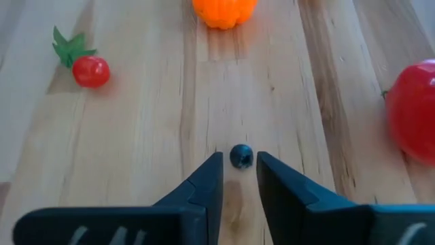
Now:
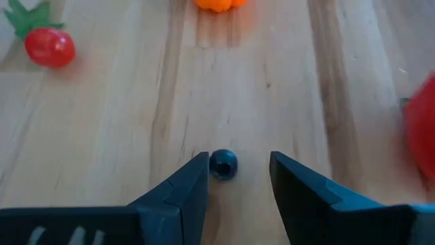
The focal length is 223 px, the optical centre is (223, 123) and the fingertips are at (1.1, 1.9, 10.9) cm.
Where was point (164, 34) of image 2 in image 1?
[181, 51]
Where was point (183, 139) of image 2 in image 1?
[205, 139]
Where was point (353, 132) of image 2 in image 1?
[345, 122]
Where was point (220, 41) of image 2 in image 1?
[228, 55]
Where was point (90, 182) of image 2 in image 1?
[133, 181]
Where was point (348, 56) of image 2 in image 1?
[337, 58]
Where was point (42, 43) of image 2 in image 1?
[85, 69]
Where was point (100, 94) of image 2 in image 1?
[134, 106]
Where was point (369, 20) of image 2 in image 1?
[353, 26]
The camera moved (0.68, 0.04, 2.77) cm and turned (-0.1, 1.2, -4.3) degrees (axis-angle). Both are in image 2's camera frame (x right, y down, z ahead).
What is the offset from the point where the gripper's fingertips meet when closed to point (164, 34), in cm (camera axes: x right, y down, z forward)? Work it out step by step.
In image 1: (181, 51)
Lens distortion: small
Without the rotation = (181, 51) rotated by (0.1, -1.2, 4.3) degrees = (182, 47)
Parallax in x = 182 − 164 = 18 px
Pixels from centre = 182 − 223 = -41 px
Depth = (focal length × move right − pixels from centre × move ahead) / parallax = (223 × 0.68 − (-41) × 2.77) / 18 = (151.64 − (-113.57)) / 18 = 265.21 / 18 = 14.7 cm
Right of the camera = (x − centre x) × depth / focal length = (164 − 223) × 14.7 / 223 = -3.9 cm
Down from the camera = (y − centre y) × depth / focal length = (34 − 123) × 14.7 / 223 = -5.9 cm
Offset = (right, down, depth) − fingertips = (-3.9, -5.9, 14.7) − (1.1, 1.9, 10.9) = (-5.0, -7.8, 3.8) cm
If I closed now, would that point be between the fingertips? no
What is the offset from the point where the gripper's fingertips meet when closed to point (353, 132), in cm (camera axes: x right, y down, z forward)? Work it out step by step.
In image 1: (345, 122)
Lens distortion: small
Without the rotation = (345, 122) rotated by (0.1, -1.2, 4.3) degrees = (339, 130)
Parallax in x = 339 − 353 = -14 px
Pixels from centre = 339 − 223 = 116 px
Depth = (focal length × move right − pixels from centre × move ahead) / parallax = (223 × 0.68 − 116 × 2.77) / (-14) = (151.64 − 321.32) / (-14) = -169.68 / (-14) = 12.1 cm
Right of the camera = (x − centre x) × depth / focal length = (353 − 223) × 12.1 / 223 = 7.1 cm
Down from the camera = (y − centre y) × depth / focal length = (132 − 123) × 12.1 / 223 = 0.5 cm
Offset = (right, down, depth) − fingertips = (7.1, 0.5, 12.1) − (1.1, 1.9, 10.9) = (6.0, -1.4, 1.2) cm
If I closed now, would that point be between the fingertips? no
